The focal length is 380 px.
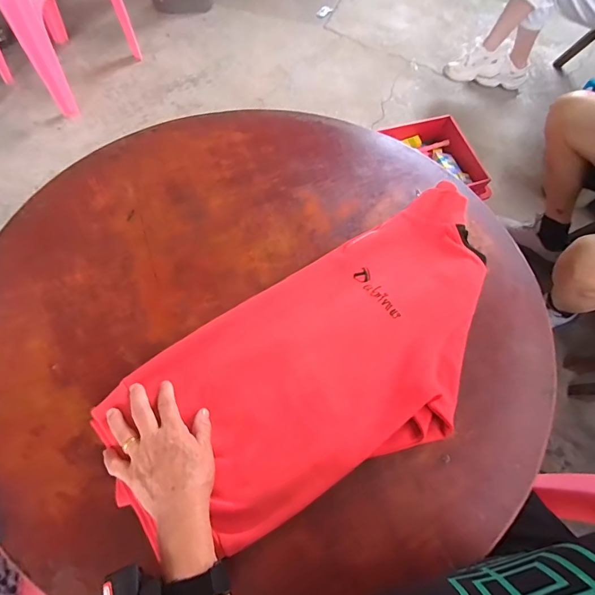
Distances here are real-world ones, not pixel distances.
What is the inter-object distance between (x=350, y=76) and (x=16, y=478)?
175.0 centimetres

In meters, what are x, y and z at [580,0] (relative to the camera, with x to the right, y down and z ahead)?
(0.956, -1.006, 1.295)

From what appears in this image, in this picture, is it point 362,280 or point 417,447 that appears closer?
point 417,447

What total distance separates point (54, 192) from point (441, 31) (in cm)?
194.5

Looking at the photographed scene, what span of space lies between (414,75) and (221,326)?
163.1cm

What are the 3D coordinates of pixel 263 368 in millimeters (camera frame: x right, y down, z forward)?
(-43, 90, 484)

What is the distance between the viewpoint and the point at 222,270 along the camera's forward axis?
56.8cm

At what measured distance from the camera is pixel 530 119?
1577 mm

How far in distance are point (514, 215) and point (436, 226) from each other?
957 millimetres

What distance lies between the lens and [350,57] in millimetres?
1676

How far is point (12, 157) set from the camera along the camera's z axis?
1274 mm

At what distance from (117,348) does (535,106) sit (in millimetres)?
1843

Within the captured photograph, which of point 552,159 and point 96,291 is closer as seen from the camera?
point 96,291

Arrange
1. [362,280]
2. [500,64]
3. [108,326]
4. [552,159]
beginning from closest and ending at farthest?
1. [108,326]
2. [362,280]
3. [552,159]
4. [500,64]

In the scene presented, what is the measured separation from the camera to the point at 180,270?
0.561 metres

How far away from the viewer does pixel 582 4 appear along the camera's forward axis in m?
1.303

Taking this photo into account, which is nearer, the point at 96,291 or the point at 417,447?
the point at 417,447

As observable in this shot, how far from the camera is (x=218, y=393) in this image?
46.6cm

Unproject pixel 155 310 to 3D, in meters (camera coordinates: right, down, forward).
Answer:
(-0.195, 0.018, 0.526)

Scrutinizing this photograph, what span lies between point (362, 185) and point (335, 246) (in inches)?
5.86

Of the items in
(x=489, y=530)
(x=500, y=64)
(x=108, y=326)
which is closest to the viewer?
(x=489, y=530)

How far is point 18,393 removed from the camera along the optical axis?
0.458 m

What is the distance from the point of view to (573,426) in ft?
3.232
